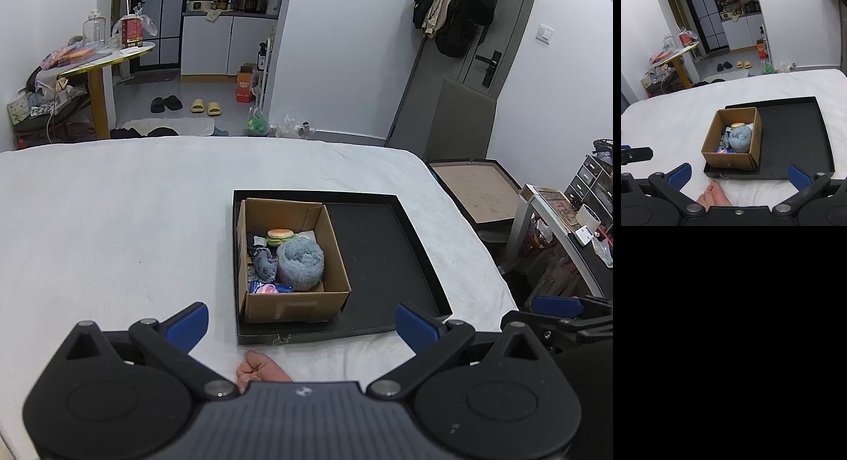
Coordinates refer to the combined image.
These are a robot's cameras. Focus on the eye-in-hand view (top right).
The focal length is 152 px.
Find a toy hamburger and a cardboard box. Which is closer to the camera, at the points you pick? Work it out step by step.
Toy hamburger: at (738, 125), depth ≈ 52.6 cm
Cardboard box: at (733, 158), depth ≈ 41.3 cm
Compare the depths: 41.3 < 52.6
Closer: cardboard box
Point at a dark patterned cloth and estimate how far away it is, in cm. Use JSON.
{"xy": [725, 142], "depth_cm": 50.4}
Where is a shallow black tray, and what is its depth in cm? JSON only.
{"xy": [795, 136], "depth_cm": 48.9}
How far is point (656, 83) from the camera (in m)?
1.53
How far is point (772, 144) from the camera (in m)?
0.49
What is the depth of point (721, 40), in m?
2.96
